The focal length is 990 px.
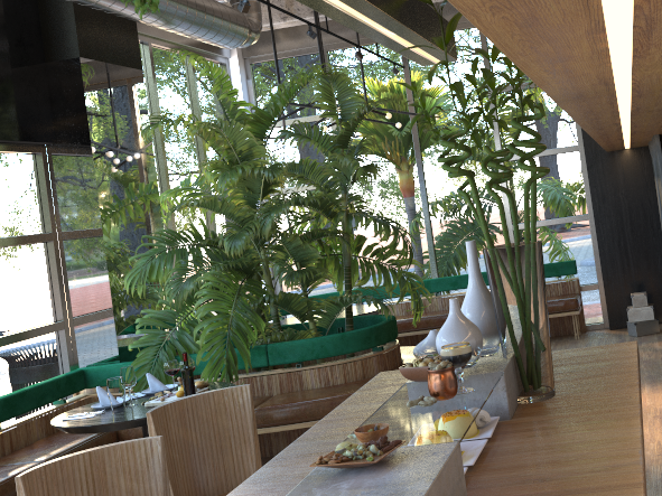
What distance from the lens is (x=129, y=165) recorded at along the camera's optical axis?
8821 mm

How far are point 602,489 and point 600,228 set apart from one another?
30.1 ft

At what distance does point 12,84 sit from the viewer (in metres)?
7.90

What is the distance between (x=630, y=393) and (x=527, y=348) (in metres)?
0.36

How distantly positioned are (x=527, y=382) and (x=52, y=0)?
20.6 ft

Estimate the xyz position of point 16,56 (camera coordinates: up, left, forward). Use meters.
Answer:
(1.47, 2.36, 7.98)

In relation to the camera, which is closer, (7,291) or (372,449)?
(372,449)

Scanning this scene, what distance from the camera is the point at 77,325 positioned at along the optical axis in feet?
27.6

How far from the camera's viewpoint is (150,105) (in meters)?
10.3

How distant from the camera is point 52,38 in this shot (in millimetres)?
8311

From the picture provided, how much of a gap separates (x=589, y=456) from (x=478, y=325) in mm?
888

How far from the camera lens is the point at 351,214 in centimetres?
845

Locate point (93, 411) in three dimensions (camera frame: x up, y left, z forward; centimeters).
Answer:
(-100, 144, 665)

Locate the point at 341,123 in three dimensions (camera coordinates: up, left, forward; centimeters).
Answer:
(104, -8, 837)

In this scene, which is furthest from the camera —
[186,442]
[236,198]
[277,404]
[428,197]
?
[428,197]

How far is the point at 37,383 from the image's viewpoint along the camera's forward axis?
25.6 ft

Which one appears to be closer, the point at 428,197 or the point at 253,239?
the point at 253,239

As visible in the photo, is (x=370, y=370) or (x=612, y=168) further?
(x=612, y=168)

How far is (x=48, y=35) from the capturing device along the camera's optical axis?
832 cm

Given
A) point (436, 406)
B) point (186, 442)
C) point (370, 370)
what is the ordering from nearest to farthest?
point (436, 406) → point (186, 442) → point (370, 370)

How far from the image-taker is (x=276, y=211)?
7.86 m

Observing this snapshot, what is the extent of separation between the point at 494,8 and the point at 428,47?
2175mm

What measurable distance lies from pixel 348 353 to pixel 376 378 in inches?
141
